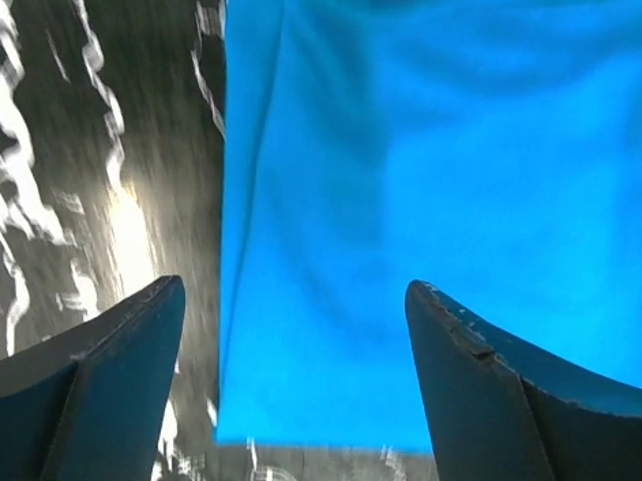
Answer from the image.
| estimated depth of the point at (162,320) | 13 centimetres |
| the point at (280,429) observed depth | 21 centimetres |
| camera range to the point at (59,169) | 19 centimetres |
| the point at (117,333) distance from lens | 10 centimetres |
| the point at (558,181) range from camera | 20 centimetres |
